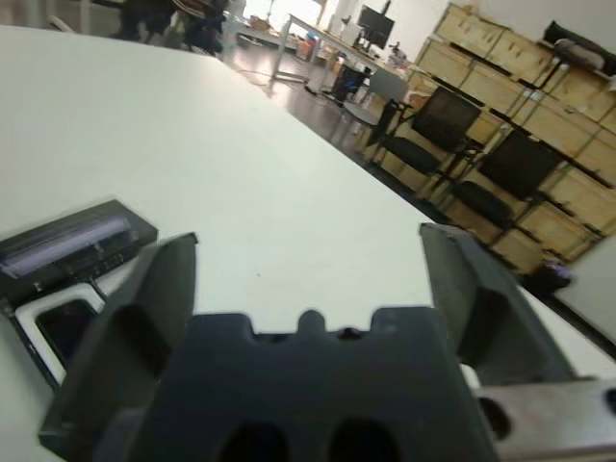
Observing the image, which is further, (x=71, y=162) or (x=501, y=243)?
(x=501, y=243)

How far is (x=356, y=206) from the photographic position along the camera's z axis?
0.493m

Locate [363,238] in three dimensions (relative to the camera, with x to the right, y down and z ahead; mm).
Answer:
(68, -13, 428)

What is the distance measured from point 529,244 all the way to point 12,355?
3.101m

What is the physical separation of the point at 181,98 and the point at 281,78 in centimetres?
362.7

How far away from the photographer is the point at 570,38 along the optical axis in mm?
2110

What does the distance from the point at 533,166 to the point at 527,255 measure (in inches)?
31.14

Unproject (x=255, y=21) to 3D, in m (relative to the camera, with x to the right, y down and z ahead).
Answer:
(-0.811, -2.911, 3.662)

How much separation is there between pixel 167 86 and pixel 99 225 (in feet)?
1.425

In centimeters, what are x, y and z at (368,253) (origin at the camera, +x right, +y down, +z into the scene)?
(7.1, 1.0, 40.4)

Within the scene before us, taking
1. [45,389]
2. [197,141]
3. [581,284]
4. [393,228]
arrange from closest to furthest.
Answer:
[45,389] < [197,141] < [393,228] < [581,284]

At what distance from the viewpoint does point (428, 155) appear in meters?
2.382

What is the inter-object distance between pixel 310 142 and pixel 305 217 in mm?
279

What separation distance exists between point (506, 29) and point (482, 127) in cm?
79.5

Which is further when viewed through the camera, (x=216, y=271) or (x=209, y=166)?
(x=209, y=166)

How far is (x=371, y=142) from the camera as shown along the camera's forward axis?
250.3 cm

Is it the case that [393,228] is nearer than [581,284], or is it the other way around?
[393,228]

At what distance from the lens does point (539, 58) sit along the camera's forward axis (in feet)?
7.503

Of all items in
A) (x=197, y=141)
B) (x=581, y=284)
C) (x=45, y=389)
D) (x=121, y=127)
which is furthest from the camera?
(x=581, y=284)

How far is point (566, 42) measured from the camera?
6.968ft

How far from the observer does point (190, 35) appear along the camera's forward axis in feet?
6.766

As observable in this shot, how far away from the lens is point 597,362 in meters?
0.447

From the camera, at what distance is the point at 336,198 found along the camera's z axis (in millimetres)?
481
